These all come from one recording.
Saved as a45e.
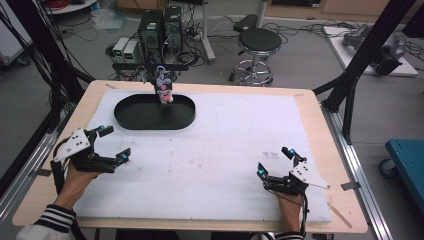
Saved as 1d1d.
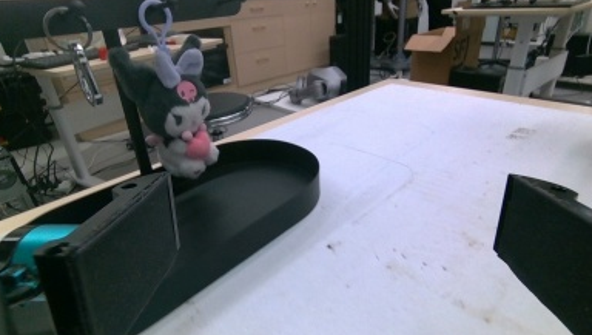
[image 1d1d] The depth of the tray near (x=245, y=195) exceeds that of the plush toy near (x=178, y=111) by 6.4 centimetres.
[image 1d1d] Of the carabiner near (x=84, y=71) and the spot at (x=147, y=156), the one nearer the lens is the carabiner near (x=84, y=71).
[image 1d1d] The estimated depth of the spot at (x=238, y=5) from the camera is 32.7 centimetres.
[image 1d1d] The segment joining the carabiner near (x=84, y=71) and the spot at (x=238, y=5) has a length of 15.4 centimetres.
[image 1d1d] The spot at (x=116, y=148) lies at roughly 212.7 centimetres from the camera.
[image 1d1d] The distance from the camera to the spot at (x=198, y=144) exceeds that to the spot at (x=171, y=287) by 9.6 centimetres.
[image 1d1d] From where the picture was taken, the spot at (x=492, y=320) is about 20.7 centimetres away.
